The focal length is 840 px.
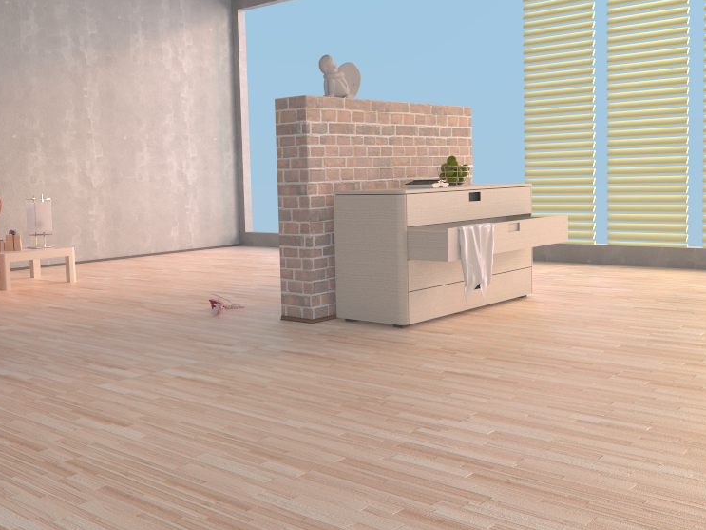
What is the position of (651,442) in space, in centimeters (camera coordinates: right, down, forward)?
(74, 44, 216)

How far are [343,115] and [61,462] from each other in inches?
95.2

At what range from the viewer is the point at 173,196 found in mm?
7803

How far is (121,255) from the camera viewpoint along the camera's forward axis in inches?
291

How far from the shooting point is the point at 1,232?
21.4ft

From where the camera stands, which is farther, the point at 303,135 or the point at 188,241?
the point at 188,241

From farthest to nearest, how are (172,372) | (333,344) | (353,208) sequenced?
(353,208) > (333,344) > (172,372)

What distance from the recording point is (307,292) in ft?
13.0

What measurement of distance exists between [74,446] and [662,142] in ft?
15.4

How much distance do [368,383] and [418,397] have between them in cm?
23

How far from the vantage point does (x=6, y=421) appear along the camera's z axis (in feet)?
8.00

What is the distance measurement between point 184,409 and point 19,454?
527mm

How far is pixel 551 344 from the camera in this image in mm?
3364

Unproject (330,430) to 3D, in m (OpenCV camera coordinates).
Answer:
(-0.06, 0.45, 2.30)

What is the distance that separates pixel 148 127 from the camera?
755 cm

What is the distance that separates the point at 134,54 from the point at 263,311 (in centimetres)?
401

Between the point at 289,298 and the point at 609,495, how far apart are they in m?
2.38

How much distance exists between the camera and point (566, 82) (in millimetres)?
6128

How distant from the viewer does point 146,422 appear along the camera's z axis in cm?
241

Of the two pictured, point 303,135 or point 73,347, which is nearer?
point 73,347

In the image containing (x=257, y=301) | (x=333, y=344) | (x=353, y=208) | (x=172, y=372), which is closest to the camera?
(x=172, y=372)

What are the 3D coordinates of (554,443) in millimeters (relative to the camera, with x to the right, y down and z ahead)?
(506, 449, 2167)

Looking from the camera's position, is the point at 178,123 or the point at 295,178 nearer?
the point at 295,178
